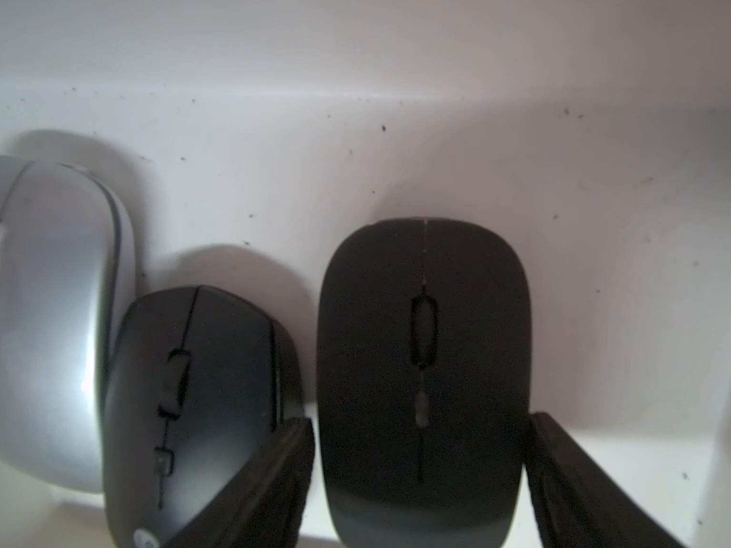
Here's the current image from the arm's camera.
1. If a robot that mixes up left and right were told to grab the one on the right in this view, which of the silver mouse @ x=38, y=299 or the flat black mouse @ x=423, y=324 would it grab?
the silver mouse
2. From the camera's view, a person staring at the flat black mouse @ x=423, y=324 hears 'look at the silver mouse @ x=38, y=299'. Which way do they turn, left or right?
left
